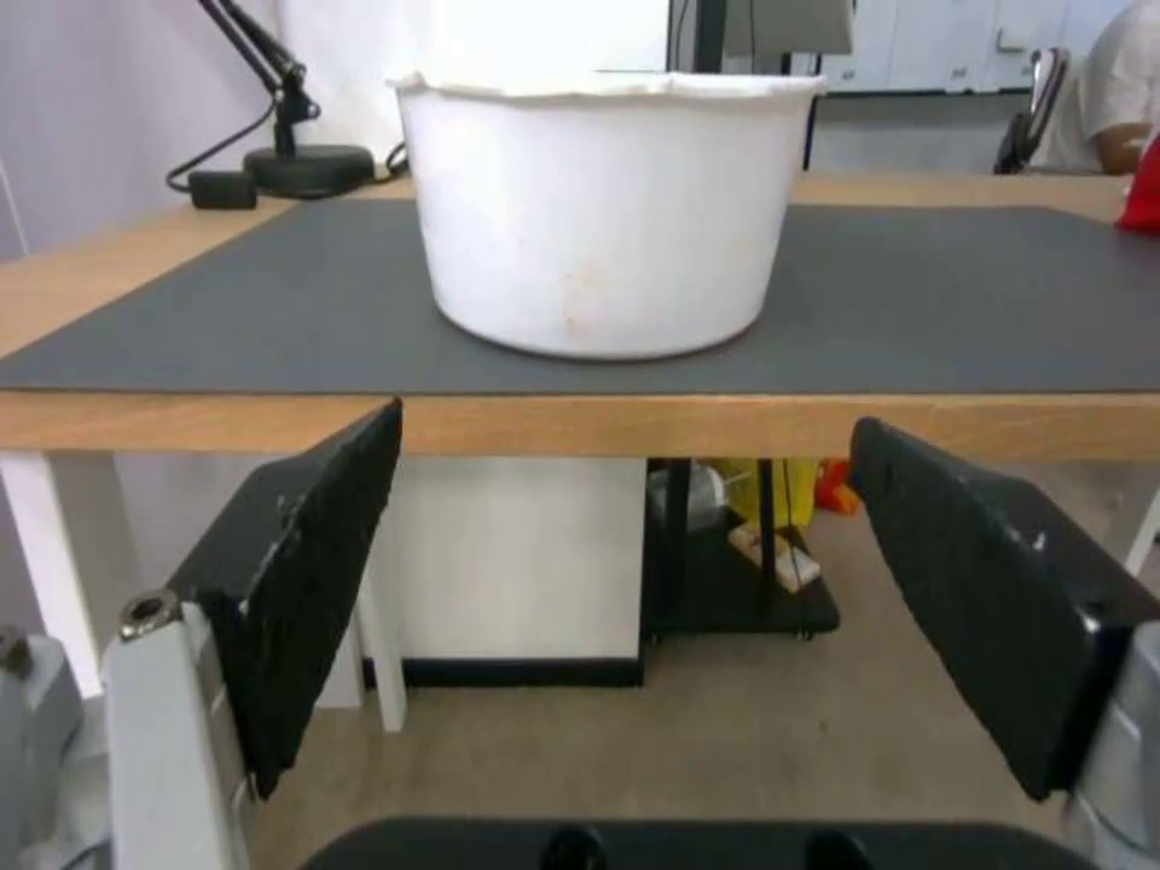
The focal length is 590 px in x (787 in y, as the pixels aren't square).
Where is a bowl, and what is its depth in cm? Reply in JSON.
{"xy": [604, 219], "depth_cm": 25.7}
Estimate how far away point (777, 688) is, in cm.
122.4
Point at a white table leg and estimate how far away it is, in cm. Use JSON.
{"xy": [36, 545], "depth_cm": 35.3}
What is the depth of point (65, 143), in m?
0.811
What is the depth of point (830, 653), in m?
1.297
